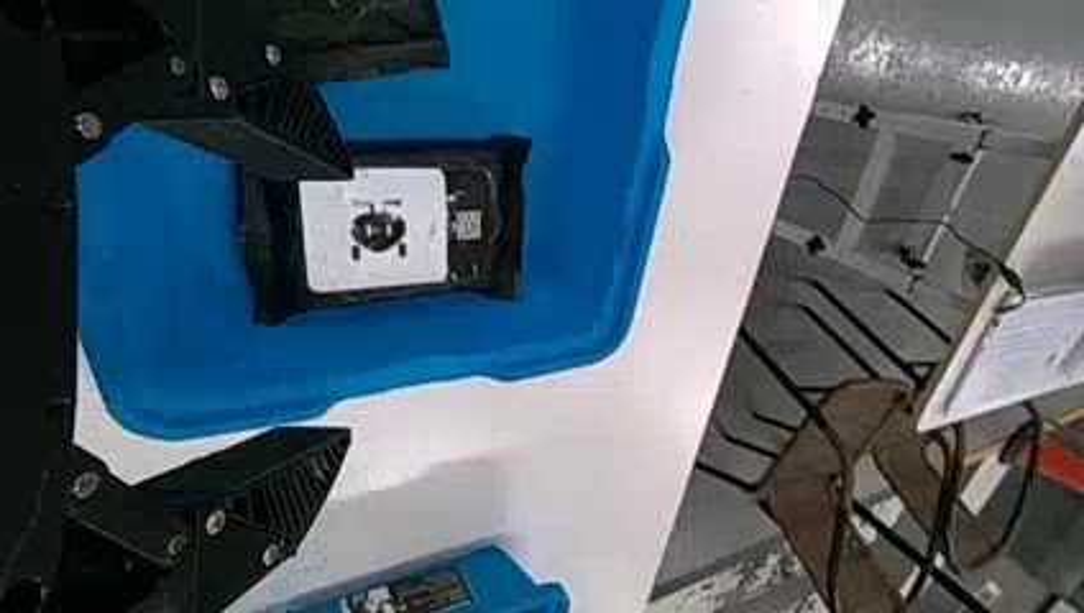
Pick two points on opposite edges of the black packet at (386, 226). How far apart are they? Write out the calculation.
Actual span ≈ 13.4 cm
Edge pixels: (243, 240), (523, 213)
Span in the image = √((523 − 243)² + (240 − 213)²) = 281 px
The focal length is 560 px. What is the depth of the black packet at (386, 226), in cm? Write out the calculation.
Depth = focal length × actual span / span in the image = 560 × 13.4 / 281 = 26.7 cm
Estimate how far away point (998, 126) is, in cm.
196.9
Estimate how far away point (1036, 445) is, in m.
1.688
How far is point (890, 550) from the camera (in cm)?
389.8
